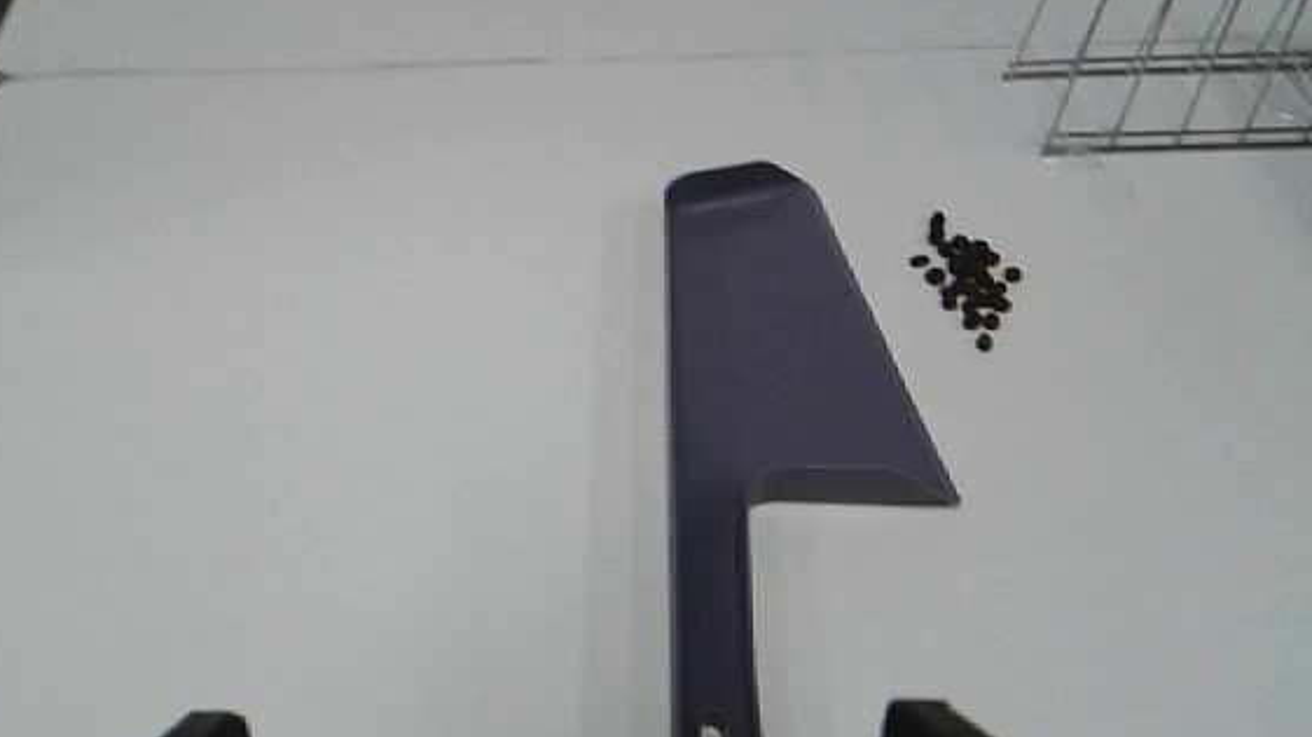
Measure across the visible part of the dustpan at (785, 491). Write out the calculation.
Real size ≈ 10.8 cm
Endpoints: (669, 493), (955, 489)
Size in pixels = sqrt((955 - 669)^2 + (493 - 489)^2) = 286 px
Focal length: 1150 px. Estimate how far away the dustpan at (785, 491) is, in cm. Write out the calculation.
Depth = focal length * real size / size in pixels = 1150 * 10.8 / 286 = 43.4 cm
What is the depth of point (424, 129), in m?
0.583
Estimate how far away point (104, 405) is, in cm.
47.0
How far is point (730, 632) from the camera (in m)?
0.392
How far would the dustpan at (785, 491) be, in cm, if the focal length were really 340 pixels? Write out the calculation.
Depth = focal length * real size / size in pixels = 340 * 10.8 / 286 = 12.8 cm
